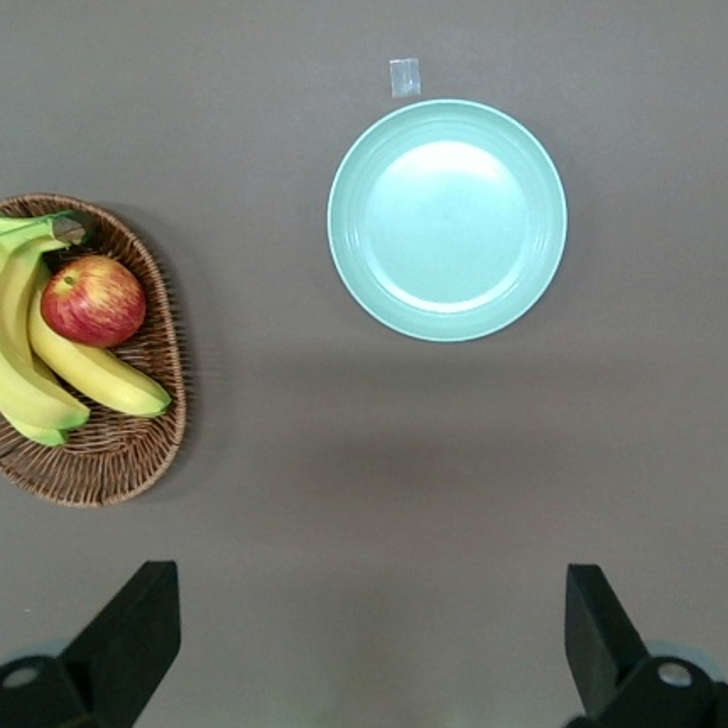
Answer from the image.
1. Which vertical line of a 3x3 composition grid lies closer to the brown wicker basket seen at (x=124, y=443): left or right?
left
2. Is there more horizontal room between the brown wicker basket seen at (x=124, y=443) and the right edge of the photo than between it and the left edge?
yes
